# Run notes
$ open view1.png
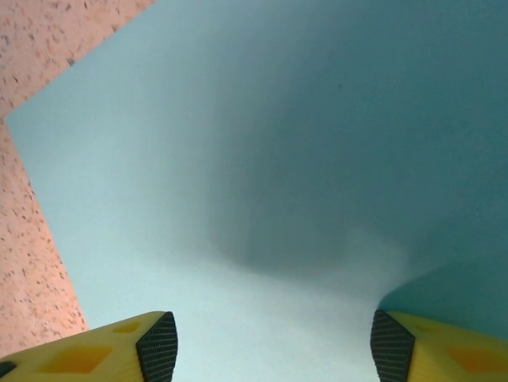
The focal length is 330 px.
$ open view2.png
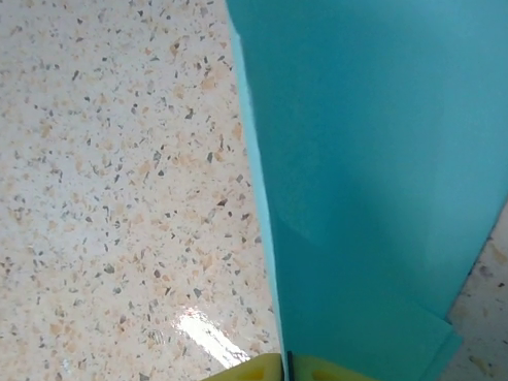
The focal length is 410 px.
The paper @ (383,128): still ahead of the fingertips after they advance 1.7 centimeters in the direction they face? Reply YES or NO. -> YES
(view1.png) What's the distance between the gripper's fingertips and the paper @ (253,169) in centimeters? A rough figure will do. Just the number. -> 5
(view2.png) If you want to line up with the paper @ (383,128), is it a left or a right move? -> right
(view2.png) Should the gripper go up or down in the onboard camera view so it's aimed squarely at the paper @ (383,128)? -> up
